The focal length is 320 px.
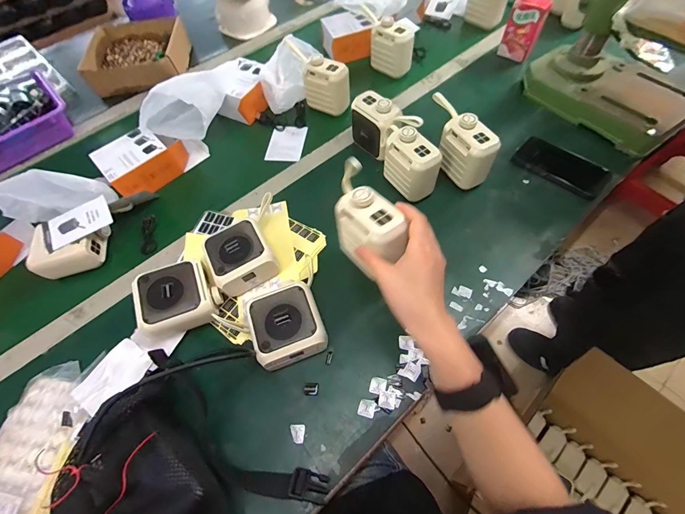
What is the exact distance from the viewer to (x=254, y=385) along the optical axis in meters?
0.415

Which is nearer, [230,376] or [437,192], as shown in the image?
[230,376]

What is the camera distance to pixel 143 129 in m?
0.609

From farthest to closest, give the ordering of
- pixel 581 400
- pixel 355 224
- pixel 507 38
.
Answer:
pixel 581 400, pixel 507 38, pixel 355 224

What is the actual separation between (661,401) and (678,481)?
0.592 ft

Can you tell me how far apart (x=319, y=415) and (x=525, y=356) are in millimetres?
982

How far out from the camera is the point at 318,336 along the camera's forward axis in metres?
0.392

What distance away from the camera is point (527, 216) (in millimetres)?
519

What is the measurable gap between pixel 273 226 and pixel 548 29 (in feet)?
2.869

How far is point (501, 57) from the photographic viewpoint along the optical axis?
74.8 centimetres

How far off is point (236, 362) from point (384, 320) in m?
0.209

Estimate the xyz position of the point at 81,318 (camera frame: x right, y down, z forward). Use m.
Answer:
(-0.397, 0.094, 0.487)

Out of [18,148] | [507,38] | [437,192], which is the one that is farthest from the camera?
[507,38]

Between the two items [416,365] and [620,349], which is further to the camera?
[620,349]

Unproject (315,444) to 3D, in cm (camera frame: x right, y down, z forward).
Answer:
(-3.3, 22.2, 38.0)

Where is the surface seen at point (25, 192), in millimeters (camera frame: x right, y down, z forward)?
(-532, -109, 537)

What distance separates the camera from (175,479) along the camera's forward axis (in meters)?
0.333

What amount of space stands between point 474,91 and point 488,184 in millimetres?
267

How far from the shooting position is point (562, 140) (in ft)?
1.955

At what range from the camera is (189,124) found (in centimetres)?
64.2

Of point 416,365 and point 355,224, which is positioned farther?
point 416,365

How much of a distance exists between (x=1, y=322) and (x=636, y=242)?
3.861 feet

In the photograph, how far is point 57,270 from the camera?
512 mm
